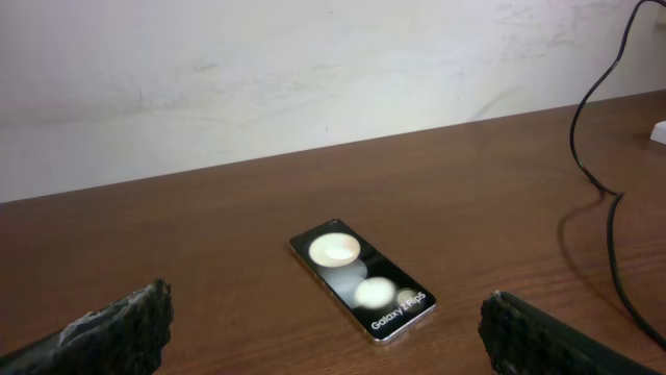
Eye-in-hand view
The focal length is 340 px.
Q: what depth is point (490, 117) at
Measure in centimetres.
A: 69.4
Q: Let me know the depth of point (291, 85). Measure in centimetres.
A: 57.8
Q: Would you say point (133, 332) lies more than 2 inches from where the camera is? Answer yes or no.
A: Yes
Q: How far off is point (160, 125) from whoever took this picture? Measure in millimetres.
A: 560
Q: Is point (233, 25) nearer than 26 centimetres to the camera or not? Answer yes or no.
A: No
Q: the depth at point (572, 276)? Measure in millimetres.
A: 317
